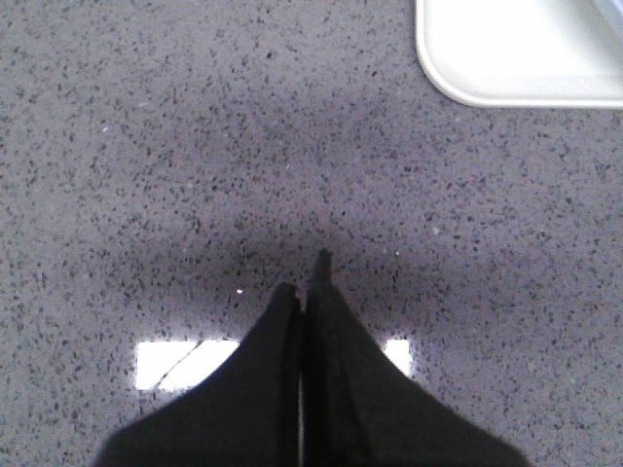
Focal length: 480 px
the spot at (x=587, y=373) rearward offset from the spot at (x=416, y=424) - 158mm
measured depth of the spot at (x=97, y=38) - 234mm
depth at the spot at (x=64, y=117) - 230mm
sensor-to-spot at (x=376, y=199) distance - 227mm
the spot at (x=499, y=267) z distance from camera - 227mm
